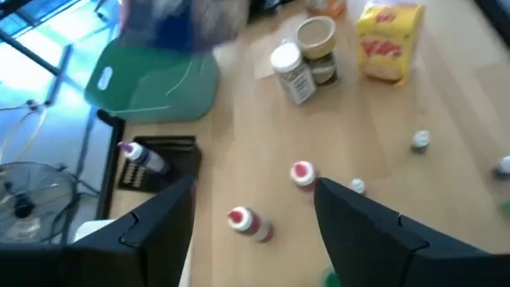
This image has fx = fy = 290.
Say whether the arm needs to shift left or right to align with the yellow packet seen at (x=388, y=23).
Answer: From what I can see, right.
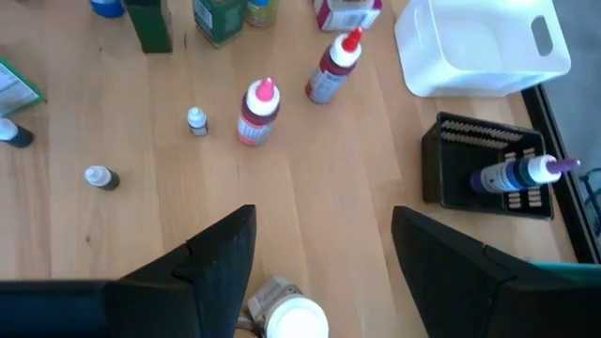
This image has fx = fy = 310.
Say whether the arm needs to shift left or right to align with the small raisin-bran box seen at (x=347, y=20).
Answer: From what I can see, right.
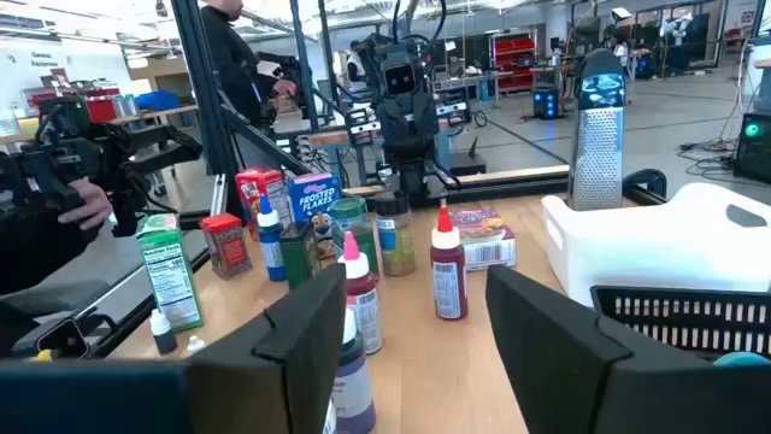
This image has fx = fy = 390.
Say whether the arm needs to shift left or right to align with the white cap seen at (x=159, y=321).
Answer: From what I can see, left.
